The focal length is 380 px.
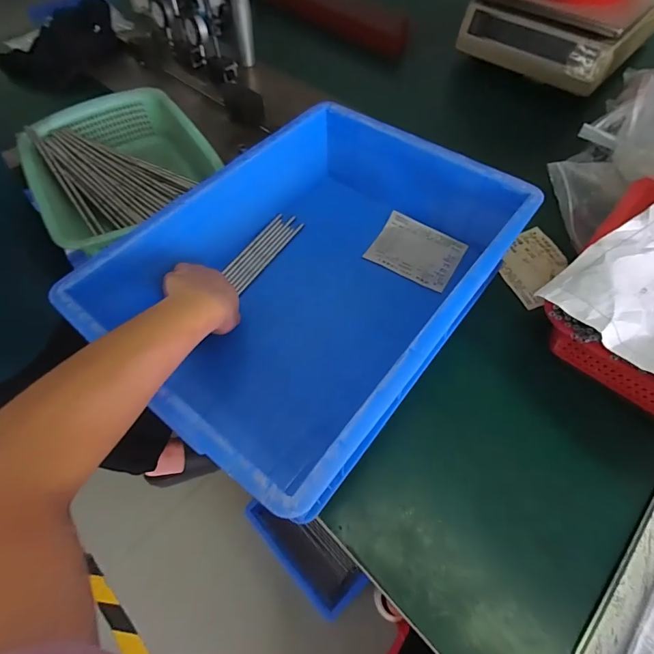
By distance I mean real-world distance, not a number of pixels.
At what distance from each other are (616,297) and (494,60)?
1.946 feet

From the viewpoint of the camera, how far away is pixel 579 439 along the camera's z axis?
39.1 cm

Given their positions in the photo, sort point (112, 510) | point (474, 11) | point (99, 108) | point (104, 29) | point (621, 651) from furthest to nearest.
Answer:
point (112, 510), point (104, 29), point (474, 11), point (99, 108), point (621, 651)

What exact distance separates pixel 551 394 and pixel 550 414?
23mm

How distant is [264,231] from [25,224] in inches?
13.46

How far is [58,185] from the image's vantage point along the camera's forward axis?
0.521m

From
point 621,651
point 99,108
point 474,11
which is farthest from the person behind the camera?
point 474,11

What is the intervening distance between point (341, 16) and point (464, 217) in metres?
0.664

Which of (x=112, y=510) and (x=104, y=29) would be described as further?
(x=112, y=510)

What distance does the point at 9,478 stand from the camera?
0.622 feet

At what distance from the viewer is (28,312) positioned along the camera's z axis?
550 mm

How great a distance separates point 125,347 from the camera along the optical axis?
0.247m

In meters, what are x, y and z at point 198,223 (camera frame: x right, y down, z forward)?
(-0.145, -0.117, 0.434)

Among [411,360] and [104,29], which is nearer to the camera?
[411,360]

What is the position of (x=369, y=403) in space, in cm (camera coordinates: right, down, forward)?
(3.2, 5.8, 29.3)

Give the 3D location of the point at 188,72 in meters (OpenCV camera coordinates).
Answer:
(-0.257, -0.470, 0.711)

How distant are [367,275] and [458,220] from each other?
13.7 cm

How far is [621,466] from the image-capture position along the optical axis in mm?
370

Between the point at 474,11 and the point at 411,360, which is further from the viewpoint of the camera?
the point at 474,11

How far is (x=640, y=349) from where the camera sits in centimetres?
30.0

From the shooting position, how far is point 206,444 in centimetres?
27.6

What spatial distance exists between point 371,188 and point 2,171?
0.487 m

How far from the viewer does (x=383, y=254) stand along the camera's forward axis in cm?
49.6
